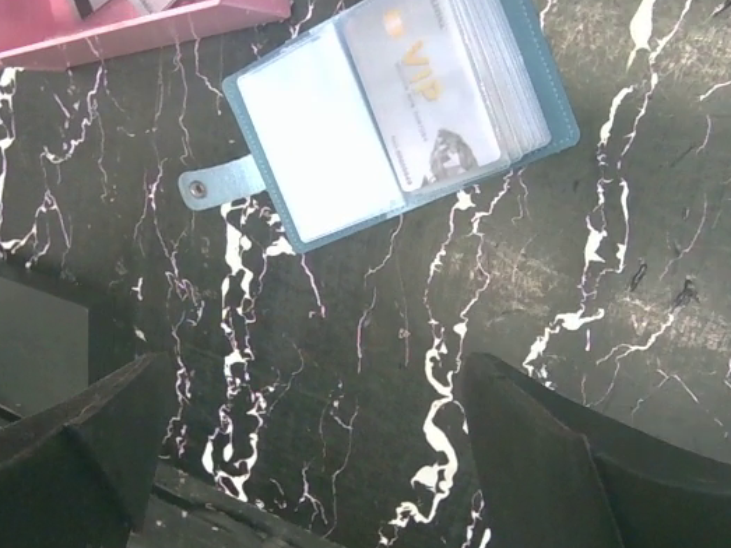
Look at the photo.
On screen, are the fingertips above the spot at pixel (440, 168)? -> No.
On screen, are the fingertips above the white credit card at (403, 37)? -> No.
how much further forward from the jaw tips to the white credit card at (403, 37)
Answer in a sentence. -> The gripper's remaining advance to be level with the white credit card at (403, 37) is 18.3cm.
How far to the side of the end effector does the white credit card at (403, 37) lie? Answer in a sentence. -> Lining my fingers up with the white credit card at (403, 37) takes a sideways move of 4.1cm right.
